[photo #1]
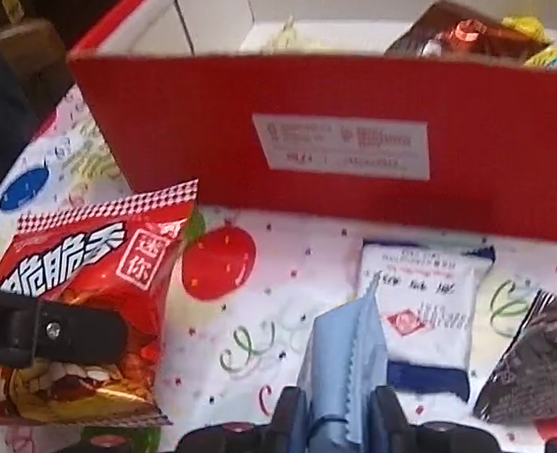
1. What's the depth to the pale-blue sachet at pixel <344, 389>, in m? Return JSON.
{"value_m": 0.134}
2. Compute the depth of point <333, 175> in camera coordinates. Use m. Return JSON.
{"value_m": 0.289}
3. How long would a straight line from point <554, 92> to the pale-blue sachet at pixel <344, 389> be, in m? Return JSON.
{"value_m": 0.145}
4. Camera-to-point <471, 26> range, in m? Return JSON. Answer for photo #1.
{"value_m": 0.282}
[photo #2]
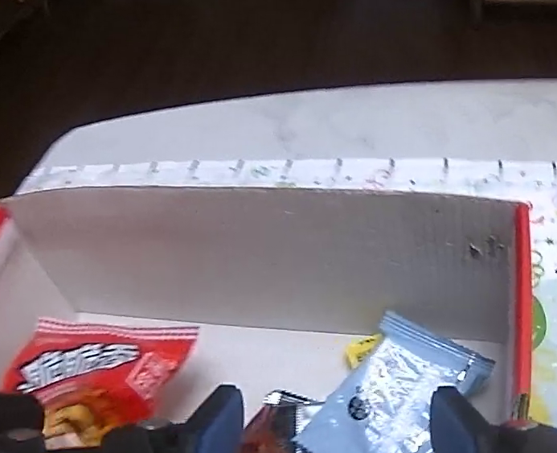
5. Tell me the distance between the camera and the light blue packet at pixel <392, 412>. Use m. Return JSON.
{"value_m": 0.261}
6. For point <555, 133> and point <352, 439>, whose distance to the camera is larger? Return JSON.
{"value": "point <555, 133>"}
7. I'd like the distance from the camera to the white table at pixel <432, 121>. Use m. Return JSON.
{"value_m": 0.443}
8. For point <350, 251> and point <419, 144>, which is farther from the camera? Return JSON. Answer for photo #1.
{"value": "point <350, 251>"}
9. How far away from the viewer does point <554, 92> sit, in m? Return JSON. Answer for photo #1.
{"value_m": 0.206}
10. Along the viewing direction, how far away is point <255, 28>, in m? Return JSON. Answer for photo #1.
{"value_m": 0.477}
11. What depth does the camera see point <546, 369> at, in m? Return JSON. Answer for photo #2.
{"value_m": 0.288}
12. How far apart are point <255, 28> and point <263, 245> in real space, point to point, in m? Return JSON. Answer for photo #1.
{"value_m": 0.236}
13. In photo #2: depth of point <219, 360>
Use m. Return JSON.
{"value_m": 0.340}
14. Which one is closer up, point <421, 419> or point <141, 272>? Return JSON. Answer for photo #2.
{"value": "point <421, 419>"}
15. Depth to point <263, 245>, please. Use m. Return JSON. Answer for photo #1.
{"value_m": 0.317}
